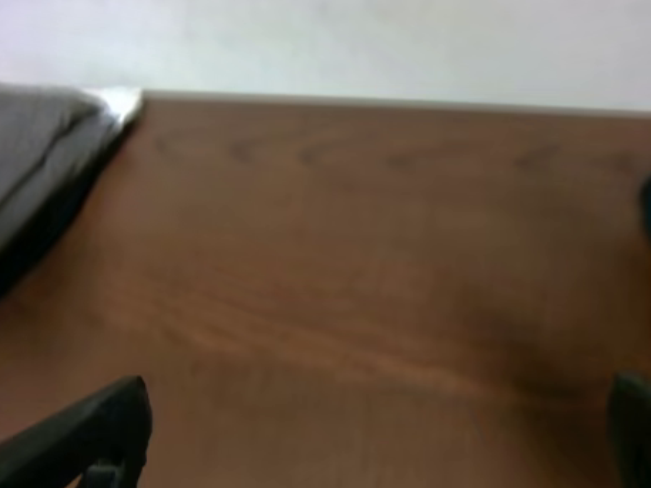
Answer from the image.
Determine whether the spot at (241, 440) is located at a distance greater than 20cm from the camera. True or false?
True.

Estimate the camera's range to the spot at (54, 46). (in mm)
682

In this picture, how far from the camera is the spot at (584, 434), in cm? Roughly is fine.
30

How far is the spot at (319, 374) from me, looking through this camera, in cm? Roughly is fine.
37

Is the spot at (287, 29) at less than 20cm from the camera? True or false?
False.

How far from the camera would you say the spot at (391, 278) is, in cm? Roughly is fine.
41

